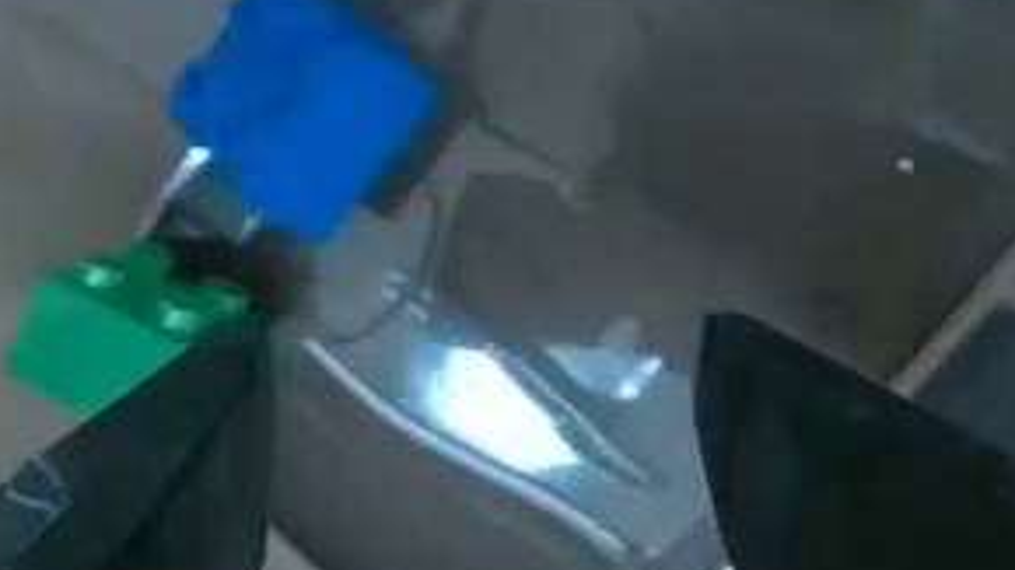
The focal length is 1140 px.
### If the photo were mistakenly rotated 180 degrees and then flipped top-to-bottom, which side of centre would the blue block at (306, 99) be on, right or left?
right

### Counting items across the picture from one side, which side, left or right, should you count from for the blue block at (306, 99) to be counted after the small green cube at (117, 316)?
left

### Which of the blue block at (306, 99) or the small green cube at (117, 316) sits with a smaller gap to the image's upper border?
the blue block

